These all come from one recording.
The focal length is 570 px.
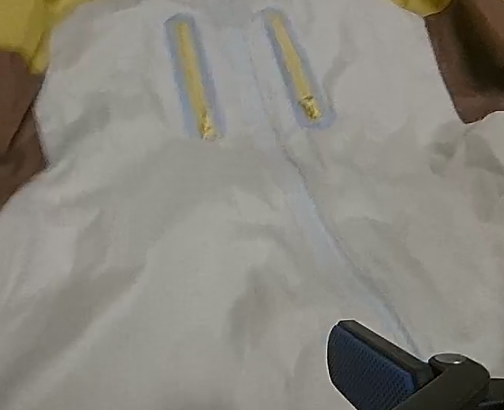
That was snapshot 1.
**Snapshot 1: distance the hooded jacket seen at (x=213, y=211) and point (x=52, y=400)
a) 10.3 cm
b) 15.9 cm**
b

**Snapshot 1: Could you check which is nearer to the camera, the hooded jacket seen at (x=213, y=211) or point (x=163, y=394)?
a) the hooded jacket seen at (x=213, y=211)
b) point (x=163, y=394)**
b

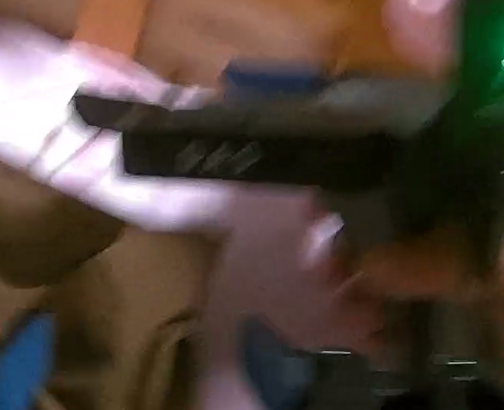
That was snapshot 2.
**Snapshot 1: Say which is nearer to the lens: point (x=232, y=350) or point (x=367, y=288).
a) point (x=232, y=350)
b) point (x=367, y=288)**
a

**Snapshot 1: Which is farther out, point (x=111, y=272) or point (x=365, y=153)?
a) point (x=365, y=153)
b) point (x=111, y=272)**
a

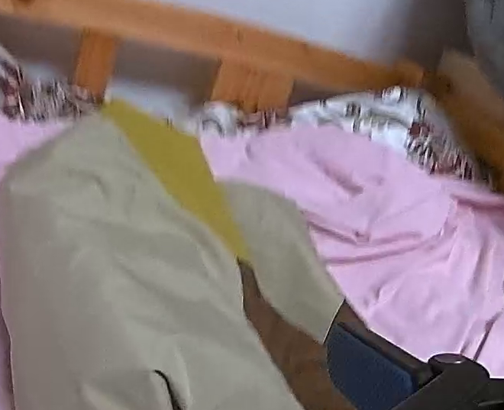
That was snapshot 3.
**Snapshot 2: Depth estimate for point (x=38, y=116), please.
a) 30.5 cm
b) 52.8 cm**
a

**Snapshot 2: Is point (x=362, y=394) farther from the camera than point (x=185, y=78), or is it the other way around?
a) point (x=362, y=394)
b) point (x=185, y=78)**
b

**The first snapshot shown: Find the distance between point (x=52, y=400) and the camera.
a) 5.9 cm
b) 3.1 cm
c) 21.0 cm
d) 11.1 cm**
c

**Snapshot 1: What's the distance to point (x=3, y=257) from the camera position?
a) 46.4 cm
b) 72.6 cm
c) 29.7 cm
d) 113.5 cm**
c

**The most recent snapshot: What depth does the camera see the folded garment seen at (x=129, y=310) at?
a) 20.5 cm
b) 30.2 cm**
b

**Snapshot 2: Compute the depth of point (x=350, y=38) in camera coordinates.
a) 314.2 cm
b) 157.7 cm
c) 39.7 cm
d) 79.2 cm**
c

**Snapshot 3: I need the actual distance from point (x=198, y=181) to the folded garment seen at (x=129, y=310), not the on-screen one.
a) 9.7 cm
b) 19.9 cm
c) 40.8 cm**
b

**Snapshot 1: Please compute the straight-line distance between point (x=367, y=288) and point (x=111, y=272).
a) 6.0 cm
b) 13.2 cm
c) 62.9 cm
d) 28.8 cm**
b

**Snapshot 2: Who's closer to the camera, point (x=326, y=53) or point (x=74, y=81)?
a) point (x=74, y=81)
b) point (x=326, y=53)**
a

